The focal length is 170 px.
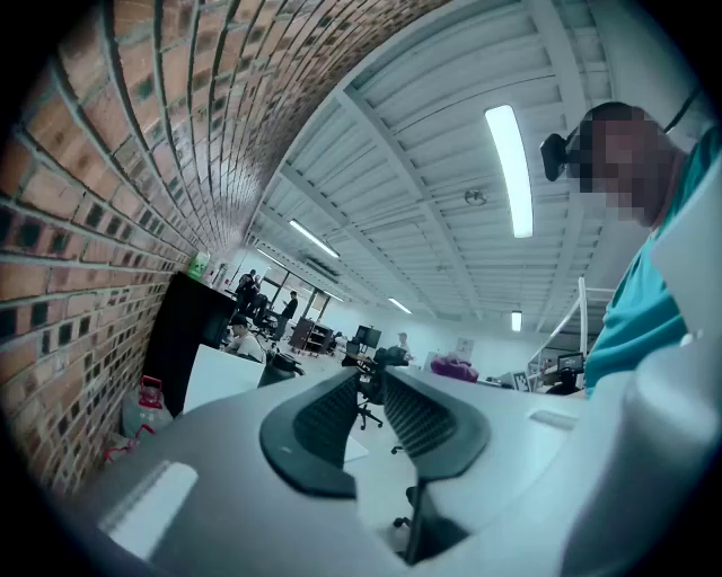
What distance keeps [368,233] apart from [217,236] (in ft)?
7.785

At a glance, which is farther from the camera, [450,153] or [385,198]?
[385,198]

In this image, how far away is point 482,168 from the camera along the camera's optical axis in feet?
4.184

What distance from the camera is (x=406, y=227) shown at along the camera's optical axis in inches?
99.69

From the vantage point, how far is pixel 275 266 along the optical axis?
459.5 centimetres

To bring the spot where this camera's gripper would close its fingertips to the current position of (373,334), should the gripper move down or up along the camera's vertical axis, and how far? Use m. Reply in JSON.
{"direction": "down", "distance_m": 1.280}

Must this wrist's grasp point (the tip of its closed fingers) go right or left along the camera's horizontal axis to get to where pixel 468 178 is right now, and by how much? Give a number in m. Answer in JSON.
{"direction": "right", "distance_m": 1.080}

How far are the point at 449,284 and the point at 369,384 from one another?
107.59 inches

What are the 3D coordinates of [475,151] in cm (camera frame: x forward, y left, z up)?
(116.1, -102.3, 124.7)

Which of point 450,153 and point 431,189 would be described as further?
point 431,189

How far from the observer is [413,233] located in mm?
2616

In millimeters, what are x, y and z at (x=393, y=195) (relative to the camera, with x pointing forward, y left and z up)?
(2081, -378, 1202)

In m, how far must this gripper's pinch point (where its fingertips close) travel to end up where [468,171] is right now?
2.046

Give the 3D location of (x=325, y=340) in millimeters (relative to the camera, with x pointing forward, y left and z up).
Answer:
(4581, 1093, -1536)

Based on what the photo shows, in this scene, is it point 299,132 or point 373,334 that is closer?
point 299,132

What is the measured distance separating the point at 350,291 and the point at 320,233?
196.1 centimetres

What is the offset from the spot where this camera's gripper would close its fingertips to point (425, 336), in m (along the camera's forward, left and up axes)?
(4.308, -1.670, -1.325)

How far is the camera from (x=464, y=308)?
4253mm

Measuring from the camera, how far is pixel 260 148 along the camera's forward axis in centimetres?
71.8

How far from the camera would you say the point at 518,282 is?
249.9cm

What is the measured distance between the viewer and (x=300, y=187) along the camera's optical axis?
2.268 meters

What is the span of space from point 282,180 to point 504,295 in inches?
190.51

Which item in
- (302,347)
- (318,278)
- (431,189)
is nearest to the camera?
(431,189)

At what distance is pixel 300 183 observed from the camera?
2252mm

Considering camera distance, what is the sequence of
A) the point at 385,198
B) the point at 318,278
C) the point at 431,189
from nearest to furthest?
the point at 431,189 → the point at 385,198 → the point at 318,278

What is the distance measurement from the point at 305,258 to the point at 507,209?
15.035 feet

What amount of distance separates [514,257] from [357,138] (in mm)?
2690
